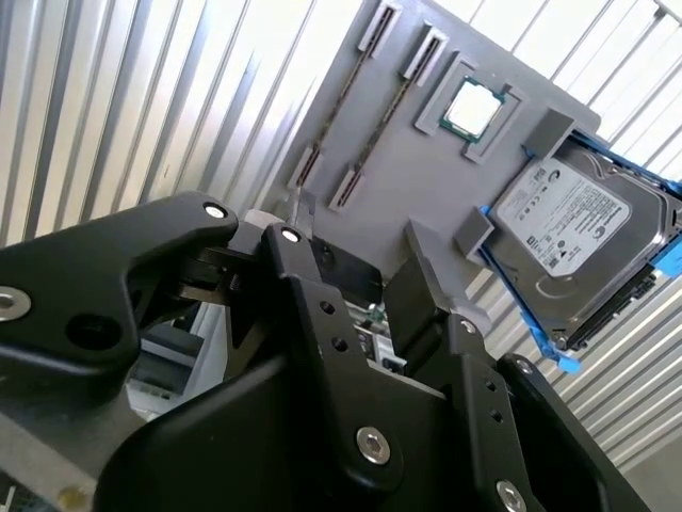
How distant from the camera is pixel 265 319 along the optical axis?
0.099 meters

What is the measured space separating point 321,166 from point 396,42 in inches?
4.16

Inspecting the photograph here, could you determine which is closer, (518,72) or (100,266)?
(100,266)

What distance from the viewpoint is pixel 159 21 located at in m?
0.290

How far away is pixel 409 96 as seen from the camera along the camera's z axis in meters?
0.312

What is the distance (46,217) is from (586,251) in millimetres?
419

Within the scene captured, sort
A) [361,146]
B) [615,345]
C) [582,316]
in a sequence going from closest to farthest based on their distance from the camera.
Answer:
[582,316] < [361,146] < [615,345]

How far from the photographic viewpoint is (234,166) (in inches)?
13.48

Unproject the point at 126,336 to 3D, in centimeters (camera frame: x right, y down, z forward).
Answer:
(-3.1, 1.2, 6.1)

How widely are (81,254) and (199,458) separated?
1.58 inches

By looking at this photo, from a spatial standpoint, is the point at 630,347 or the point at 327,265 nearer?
the point at 327,265

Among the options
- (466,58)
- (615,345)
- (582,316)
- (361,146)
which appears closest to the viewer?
(582,316)

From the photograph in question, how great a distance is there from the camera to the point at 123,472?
50 millimetres

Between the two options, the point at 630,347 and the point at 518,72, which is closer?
the point at 518,72

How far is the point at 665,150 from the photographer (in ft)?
1.131

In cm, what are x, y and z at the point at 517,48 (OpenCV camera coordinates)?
(12.9, -15.0, 30.3)

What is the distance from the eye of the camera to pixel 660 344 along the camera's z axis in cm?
45.0

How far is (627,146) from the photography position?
13.48 inches

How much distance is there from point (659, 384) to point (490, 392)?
1.737 ft

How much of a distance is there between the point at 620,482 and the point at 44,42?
39.1 centimetres

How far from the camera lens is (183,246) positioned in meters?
0.091

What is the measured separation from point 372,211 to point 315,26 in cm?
14.7

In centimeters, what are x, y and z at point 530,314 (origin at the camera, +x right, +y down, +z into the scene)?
(12.5, 3.9, 27.5)
